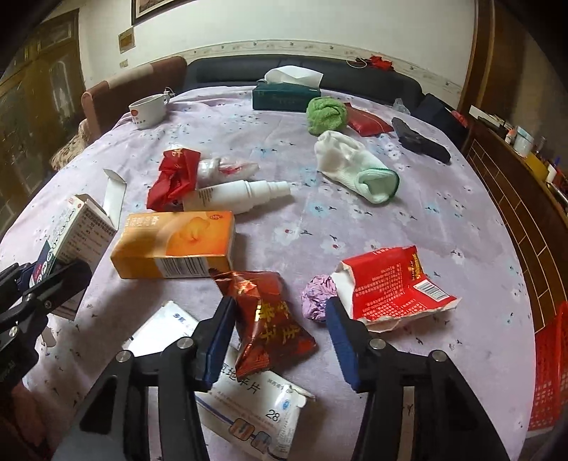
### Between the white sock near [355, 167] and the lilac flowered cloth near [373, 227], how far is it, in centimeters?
about 6.9 centimeters

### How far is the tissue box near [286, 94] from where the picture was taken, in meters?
about 0.372 meters

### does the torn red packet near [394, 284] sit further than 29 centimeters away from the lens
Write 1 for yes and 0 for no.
0

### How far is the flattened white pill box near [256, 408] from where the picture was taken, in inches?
about 3.6 inches

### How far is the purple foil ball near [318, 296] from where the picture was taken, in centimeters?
about 14.3 centimeters

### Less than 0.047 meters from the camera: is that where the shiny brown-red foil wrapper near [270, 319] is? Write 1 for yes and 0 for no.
0

